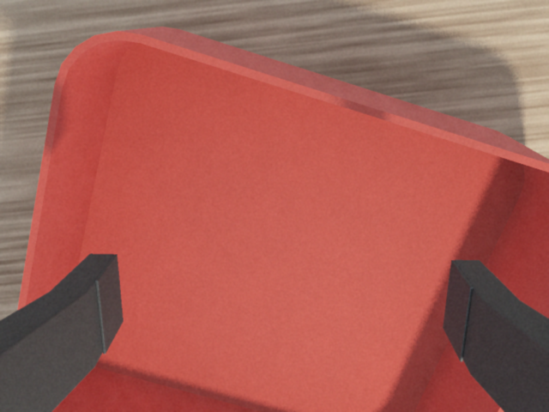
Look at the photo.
1. Determine whether the bin at pixel column 274, row 230 is located at a distance greater than 20 inches from the camera.
Options: Yes | No
No
2. How far from the camera would you say the spot at column 298, row 181 is?
Options: 10.8 inches | 19.1 inches | 6.1 inches | 3.5 inches
10.8 inches
3. Camera-to-spot at column 214, row 80 range?
Options: 31.6 inches | 10.2 inches | 18.0 inches
10.2 inches
